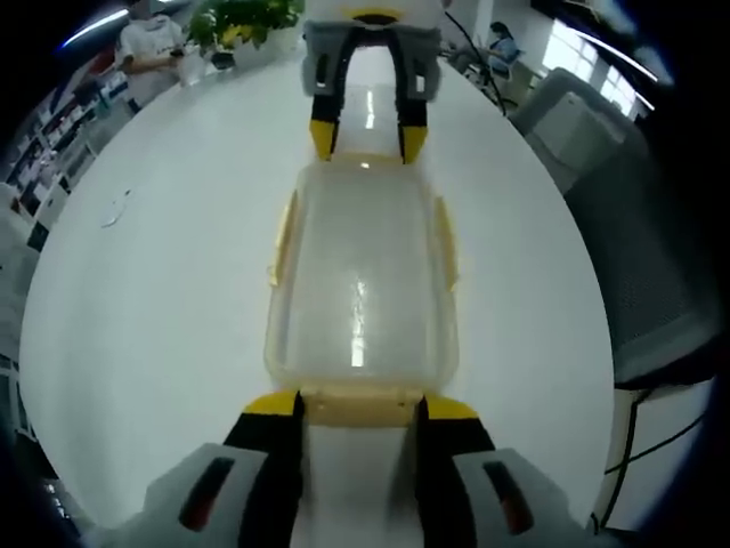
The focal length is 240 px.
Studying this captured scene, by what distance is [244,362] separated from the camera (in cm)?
13.0

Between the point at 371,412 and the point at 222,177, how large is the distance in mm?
242

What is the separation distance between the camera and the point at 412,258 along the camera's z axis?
149mm

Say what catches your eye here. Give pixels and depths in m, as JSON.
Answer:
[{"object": "container", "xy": [359, 287], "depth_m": 0.141}, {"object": "white table", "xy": [171, 287], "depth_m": 0.149}]

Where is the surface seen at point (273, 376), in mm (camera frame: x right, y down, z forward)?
(-51, 53, 125)

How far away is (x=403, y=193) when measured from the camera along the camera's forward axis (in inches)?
6.82

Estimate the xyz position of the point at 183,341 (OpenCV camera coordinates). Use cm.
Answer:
(-12.5, 4.1, 13.2)

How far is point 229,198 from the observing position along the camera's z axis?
185 mm

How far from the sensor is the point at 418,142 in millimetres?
165

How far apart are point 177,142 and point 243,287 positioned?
32.7 centimetres

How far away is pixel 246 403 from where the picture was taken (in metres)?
0.12

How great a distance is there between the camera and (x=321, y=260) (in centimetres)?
14.7

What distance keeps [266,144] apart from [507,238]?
0.26 meters

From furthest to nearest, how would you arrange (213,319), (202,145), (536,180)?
(202,145)
(536,180)
(213,319)

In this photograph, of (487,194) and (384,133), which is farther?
(384,133)

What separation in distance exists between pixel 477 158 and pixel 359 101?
0.596 ft

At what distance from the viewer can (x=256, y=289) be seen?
0.15m
